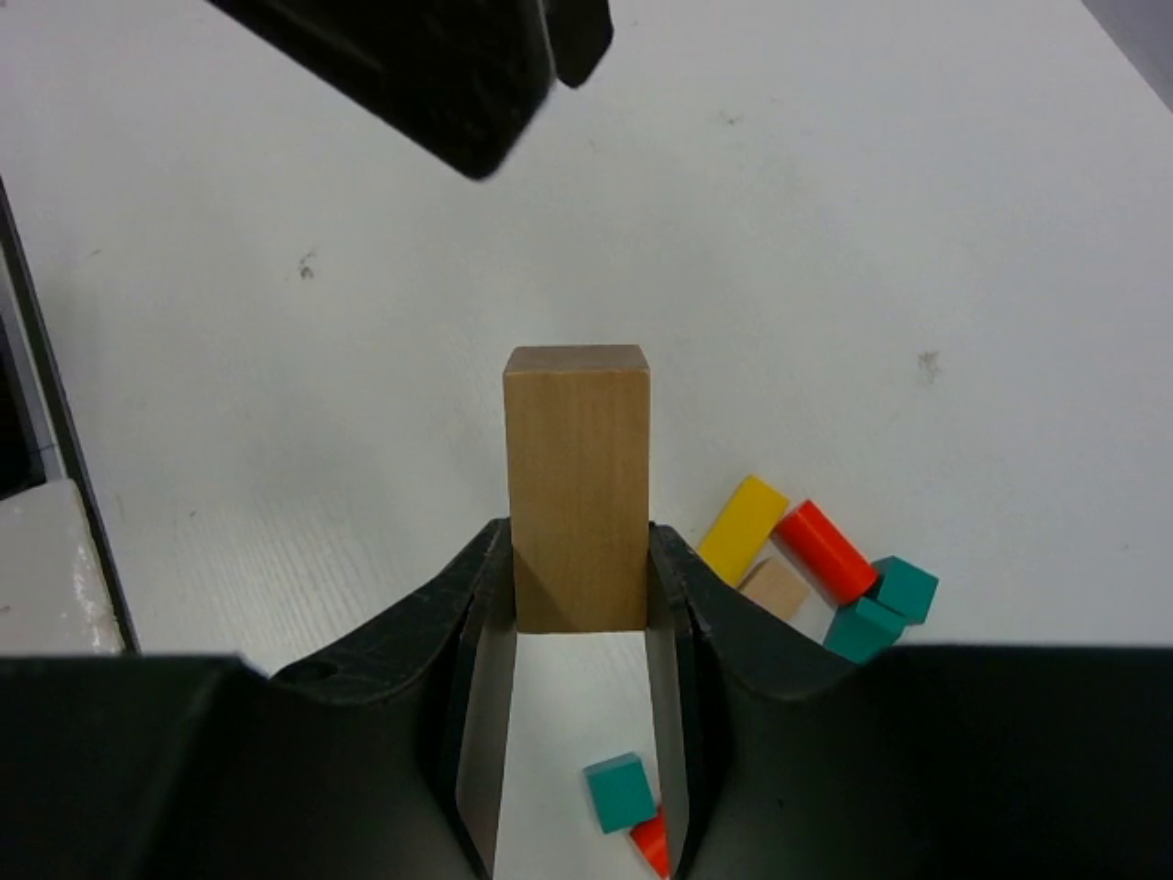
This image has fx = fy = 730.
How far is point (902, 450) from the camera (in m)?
0.39
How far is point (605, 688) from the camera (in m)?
0.35
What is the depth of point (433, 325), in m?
0.40
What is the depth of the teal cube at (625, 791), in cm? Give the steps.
Physical size: about 2.5 cm
Endpoints: (594, 802), (648, 784)
Size in pixels = sqrt((648 - 594)^2 + (802 - 784)^2) = 57 px
Depth = focal length * physical size / size in pixels = 730 * 2.5 / 57 = 32.0 cm
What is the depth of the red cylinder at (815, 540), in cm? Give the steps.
Physical size: about 5.1 cm
Endpoints: (790, 512), (862, 593)
Size in pixels = sqrt((862 - 790)^2 + (593 - 512)^2) = 108 px
Depth = focal length * physical size / size in pixels = 730 * 5.1 / 108 = 34.5 cm
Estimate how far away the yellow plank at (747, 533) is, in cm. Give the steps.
Physical size: about 2.4 cm
Endpoints: (721, 516), (762, 543)
Size in pixels = sqrt((762 - 721)^2 + (543 - 516)^2) = 49 px
Depth = focal length * physical size / size in pixels = 730 * 2.4 / 49 = 35.8 cm
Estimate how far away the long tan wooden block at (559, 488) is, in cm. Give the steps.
Physical size: about 2.3 cm
Endpoints: (510, 488), (647, 488)
Size in pixels = 647 - 510 = 137 px
Depth = focal length * physical size / size in pixels = 730 * 2.3 / 137 = 12.3 cm
